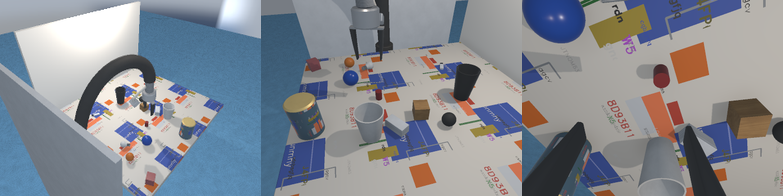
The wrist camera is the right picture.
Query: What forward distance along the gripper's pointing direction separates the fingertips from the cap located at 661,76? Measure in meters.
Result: 0.107
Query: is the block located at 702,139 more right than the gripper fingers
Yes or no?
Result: Yes
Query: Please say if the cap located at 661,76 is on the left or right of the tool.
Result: right
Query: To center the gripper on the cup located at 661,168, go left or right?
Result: right
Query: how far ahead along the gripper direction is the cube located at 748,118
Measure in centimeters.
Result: 9.9
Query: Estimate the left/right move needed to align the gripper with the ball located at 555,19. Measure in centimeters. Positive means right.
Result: -7.9
